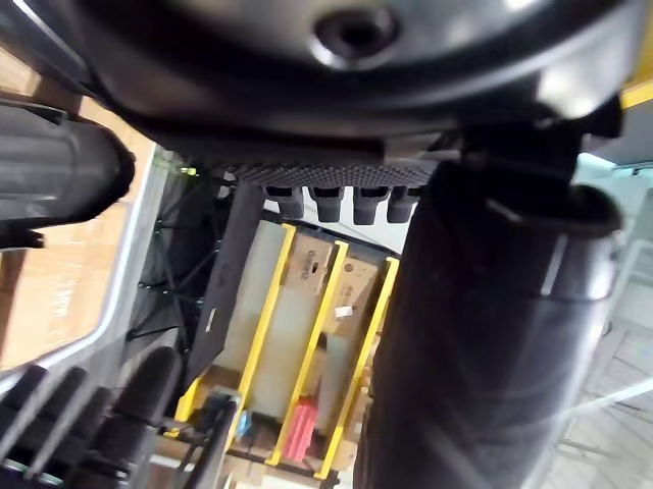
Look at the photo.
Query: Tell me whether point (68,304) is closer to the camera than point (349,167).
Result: No.
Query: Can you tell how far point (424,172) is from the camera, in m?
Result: 0.066 m.
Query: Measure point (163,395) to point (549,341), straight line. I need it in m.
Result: 0.159 m.
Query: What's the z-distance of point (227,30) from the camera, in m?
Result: 0.039 m.
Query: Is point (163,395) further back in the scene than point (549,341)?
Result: Yes.
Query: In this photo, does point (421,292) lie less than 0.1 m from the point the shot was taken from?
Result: Yes.
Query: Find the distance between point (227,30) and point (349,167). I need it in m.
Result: 0.033 m.
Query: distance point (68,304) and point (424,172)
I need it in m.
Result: 0.553 m.
